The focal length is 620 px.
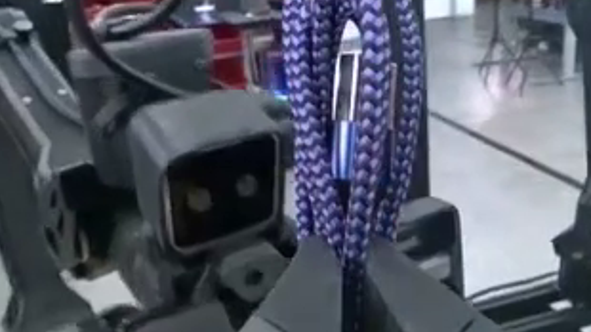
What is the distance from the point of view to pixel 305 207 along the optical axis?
0.107 metres

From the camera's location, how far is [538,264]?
99.67 inches

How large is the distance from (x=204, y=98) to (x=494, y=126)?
4.279 metres

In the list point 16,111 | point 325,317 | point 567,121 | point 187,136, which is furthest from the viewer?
point 567,121

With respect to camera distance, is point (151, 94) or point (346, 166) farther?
point (151, 94)

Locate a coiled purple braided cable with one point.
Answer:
(342, 102)

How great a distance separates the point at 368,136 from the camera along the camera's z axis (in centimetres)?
10.0

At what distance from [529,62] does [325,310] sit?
532.5cm

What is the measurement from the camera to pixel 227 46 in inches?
170.24

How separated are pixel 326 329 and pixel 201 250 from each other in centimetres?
15.7

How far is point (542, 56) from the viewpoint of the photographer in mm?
4952

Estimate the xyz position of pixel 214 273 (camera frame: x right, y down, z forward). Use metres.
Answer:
(-0.029, 0.039, 0.223)

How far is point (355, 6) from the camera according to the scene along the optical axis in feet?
0.335

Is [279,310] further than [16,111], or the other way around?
[16,111]

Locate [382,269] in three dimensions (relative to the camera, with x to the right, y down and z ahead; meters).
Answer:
(0.013, 0.015, 0.091)

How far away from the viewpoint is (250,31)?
4.316m

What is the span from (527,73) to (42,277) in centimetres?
504.2

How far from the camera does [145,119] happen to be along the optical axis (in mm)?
224
